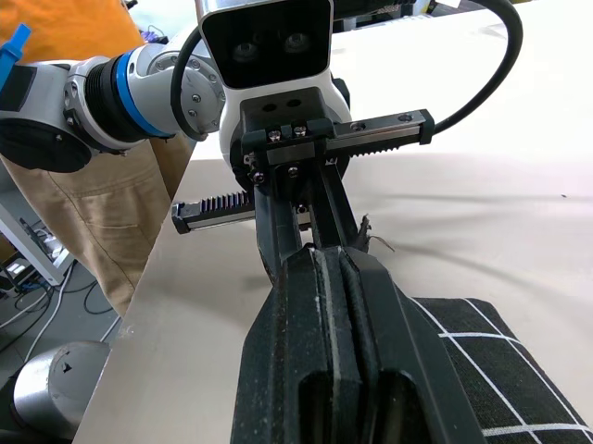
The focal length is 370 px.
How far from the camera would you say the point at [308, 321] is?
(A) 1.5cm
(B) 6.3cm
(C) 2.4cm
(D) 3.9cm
B

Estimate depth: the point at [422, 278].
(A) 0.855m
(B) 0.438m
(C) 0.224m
C

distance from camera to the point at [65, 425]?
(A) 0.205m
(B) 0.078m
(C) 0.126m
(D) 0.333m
D

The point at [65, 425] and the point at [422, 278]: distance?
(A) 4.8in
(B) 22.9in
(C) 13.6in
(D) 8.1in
C

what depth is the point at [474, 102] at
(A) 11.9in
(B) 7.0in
B

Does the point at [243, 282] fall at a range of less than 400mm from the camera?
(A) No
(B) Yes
B

